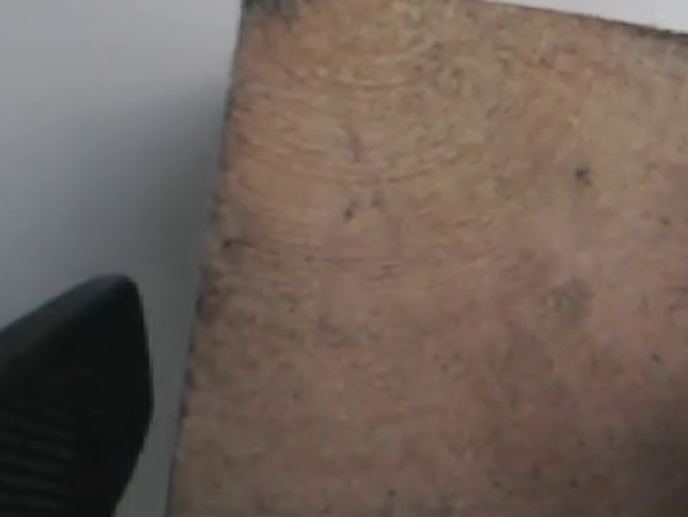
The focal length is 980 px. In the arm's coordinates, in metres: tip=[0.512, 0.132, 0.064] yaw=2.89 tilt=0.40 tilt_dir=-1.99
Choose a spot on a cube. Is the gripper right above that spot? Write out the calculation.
Cube: pixel (519, 317)
Spot straight below the gripper: (500, 402)
Error right in the image ≈ 0.001 m
Error up in the image ≈ 0.014 m
Image right, in the arm's axes = (cos(yaw), sin(yaw)) = (cos(2.89), sin(2.89)) = (-0.969, 0.249)
Image up, in the arm's axes = (-sin(yaw), cos(yaw)) = (-0.249, -0.969)
Move = error right × image right + error up × image up = 0.001 × (-0.969, 0.249) + 0.014 × (-0.249, -0.969) = (-0.004, -0.013) m
Target = tip + move = (0.512, 0.132) + (-0.004, -0.013) = (0.508, 0.119) m
Length of the move = √((-0.004)² + (-0.013)²) = 0.014 m
Lined up (within 0.02 m)? 0.014 < 0.02, so yes
